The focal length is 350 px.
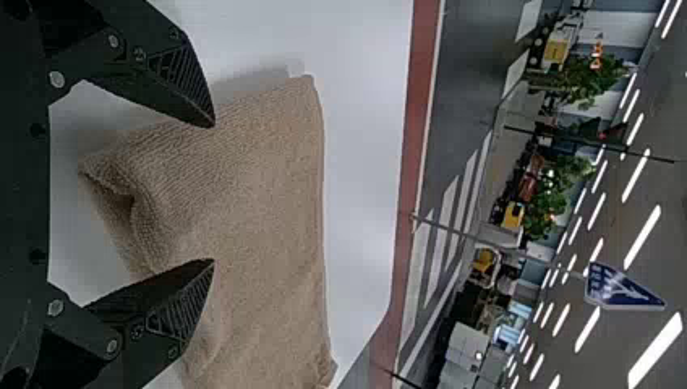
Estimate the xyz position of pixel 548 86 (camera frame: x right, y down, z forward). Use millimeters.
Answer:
(4388, -2278, 7461)

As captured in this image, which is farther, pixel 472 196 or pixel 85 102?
pixel 472 196

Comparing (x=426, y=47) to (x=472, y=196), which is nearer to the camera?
(x=426, y=47)

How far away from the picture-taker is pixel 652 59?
30.795 ft

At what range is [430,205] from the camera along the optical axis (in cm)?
416.0

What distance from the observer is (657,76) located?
827.9cm

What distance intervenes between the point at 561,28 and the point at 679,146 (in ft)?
11.572

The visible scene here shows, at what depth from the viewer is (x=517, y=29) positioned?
220.44 inches

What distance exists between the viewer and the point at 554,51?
283.97 inches

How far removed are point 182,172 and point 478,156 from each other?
601.9 centimetres

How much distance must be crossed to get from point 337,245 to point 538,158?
13.210m

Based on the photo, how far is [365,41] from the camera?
363 millimetres

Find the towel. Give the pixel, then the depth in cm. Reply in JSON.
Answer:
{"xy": [260, 187], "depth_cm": 28.1}

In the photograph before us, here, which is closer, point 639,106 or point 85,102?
point 85,102

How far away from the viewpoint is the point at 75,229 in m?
0.197

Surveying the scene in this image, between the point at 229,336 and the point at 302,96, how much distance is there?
217 mm

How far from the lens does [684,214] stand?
4489 mm

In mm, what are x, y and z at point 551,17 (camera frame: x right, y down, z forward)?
(5123, -4337, 8557)
